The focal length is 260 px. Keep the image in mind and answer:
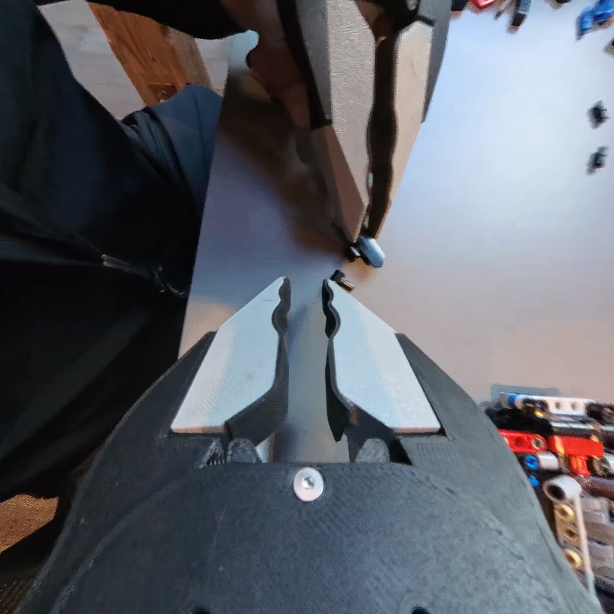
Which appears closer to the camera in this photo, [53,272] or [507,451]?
[507,451]

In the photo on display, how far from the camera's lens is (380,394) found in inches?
2.83

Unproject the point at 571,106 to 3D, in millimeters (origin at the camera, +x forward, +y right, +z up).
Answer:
(195, 200, 152)

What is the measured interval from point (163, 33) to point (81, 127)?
85.3 cm

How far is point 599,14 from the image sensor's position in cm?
20.8

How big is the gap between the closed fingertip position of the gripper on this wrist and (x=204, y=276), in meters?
0.067

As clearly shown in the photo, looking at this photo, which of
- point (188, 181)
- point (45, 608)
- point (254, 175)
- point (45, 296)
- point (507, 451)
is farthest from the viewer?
point (188, 181)

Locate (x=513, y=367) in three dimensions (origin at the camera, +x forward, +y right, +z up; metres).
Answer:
(0.153, 0.123, -0.036)

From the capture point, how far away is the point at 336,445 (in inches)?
5.66

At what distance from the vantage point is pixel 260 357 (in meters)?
0.084

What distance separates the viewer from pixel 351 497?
48mm

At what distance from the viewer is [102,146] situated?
0.166 metres

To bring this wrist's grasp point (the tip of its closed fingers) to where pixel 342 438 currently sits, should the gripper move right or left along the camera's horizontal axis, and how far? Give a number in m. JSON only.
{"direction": "right", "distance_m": 0.020}

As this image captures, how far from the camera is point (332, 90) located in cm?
11.2

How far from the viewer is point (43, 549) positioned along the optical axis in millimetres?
216

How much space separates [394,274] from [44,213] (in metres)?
0.193

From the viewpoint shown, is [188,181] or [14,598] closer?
[14,598]

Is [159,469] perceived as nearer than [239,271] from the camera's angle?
Yes

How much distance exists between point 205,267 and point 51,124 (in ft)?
0.349

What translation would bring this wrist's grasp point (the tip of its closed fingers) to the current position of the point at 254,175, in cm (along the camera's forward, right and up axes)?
(3.0, -3.7, 7.9)

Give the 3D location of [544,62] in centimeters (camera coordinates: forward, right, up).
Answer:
(20.5, 18.9, 19.4)

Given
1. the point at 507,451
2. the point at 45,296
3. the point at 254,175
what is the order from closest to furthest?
the point at 507,451, the point at 45,296, the point at 254,175

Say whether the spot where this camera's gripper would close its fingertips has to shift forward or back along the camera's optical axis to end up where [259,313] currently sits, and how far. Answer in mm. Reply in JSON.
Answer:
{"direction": "back", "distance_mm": 47}

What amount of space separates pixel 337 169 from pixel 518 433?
152 mm

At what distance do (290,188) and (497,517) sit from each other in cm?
18.6

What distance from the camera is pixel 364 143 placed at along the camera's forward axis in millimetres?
129

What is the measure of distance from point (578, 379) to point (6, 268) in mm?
304
